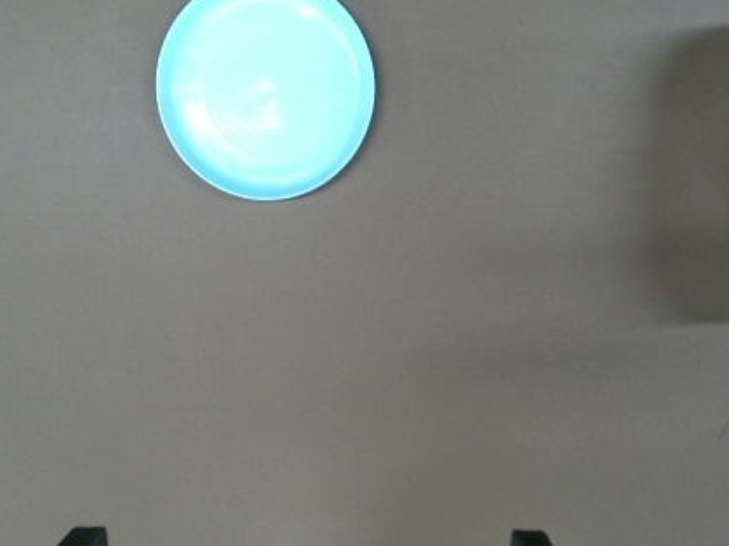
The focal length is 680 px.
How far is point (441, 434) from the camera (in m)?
0.652
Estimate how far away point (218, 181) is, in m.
0.593
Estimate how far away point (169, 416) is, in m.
0.655
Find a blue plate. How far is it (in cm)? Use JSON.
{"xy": [266, 85], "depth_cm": 58.2}
